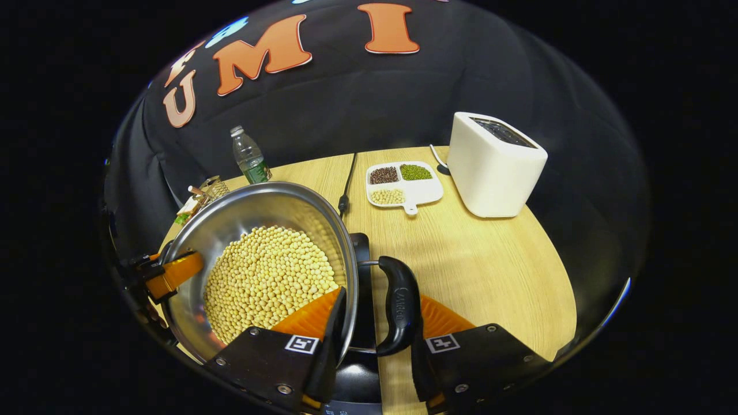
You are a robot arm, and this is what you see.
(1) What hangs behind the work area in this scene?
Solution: A dark cloth backdrop decorated with letters hangs behind the work area.
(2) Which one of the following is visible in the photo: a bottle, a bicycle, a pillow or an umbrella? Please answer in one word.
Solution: Bottle
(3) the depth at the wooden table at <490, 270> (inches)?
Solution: The depth is 8.4 inches.
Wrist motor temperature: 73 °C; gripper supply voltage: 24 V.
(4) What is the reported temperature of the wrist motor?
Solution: 73 °C
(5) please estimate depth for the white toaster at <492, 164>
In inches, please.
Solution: It's 7.9 inches away.
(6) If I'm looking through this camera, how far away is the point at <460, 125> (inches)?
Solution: I'd estimate 10.1 inches.
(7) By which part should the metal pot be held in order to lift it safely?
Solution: By its black handle.
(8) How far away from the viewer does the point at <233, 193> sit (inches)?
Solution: 8.2 inches or so.
